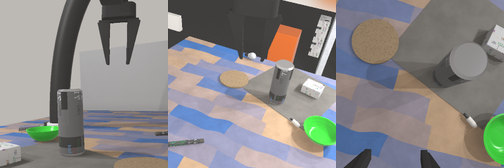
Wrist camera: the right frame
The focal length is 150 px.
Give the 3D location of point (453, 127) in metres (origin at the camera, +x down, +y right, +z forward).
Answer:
(0.091, 0.070, 0.329)

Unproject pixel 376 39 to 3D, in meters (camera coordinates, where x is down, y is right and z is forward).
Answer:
(-0.095, -0.092, 0.325)

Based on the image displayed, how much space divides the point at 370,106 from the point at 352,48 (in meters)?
0.128

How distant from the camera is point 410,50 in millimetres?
335

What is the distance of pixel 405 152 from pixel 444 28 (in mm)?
278

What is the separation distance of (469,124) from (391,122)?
0.165 meters

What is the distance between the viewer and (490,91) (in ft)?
1.131

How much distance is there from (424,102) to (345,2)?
0.913 feet

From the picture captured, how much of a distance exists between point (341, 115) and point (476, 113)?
0.281 m

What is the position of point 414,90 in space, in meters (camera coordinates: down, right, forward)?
(0.014, -0.011, 0.328)

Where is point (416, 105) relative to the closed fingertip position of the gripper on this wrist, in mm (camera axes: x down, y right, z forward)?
(-14, 12, 196)

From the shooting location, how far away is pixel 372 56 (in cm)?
32.0

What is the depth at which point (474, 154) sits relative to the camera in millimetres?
327

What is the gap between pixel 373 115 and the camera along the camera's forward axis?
1.026 ft

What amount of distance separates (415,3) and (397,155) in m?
0.330

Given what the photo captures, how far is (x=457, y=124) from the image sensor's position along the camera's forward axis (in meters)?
0.330

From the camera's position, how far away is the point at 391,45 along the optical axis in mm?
327

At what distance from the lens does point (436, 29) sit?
347 mm

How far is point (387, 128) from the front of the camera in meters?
0.313
